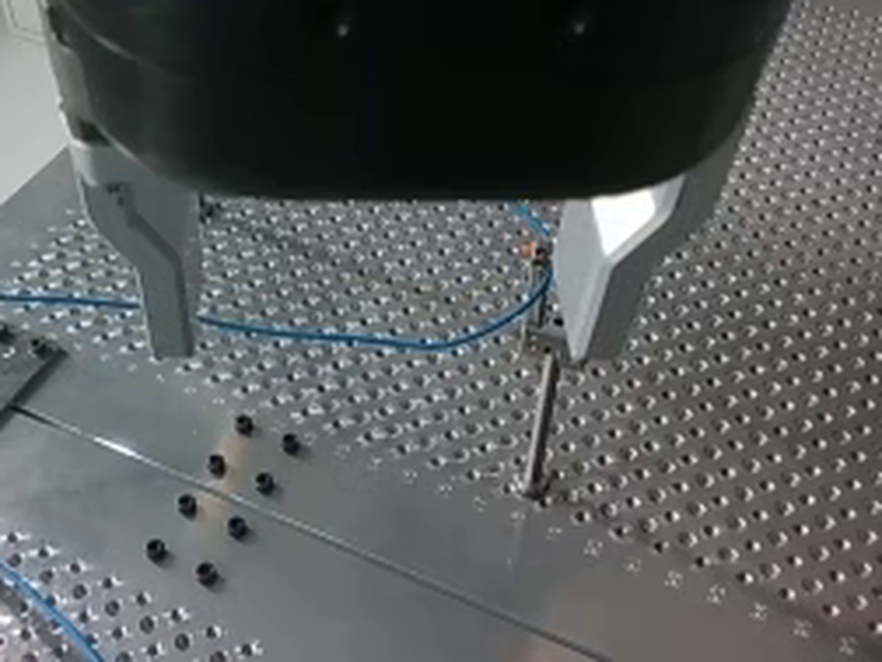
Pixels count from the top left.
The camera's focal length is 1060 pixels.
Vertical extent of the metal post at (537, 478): 0.093 metres
